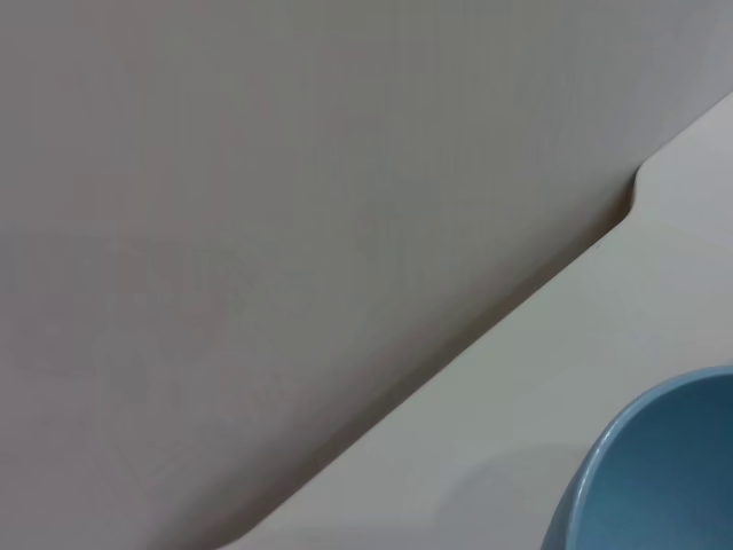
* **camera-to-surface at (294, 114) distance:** 25.4 cm
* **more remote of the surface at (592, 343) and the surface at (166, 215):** The surface at (592, 343)
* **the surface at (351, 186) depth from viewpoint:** 29.6 cm
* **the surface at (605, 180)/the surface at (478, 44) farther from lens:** The surface at (605, 180)
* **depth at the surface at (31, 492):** 26.9 cm
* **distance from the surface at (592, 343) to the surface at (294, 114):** 22.2 cm
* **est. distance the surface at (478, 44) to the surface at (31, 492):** 25.5 cm
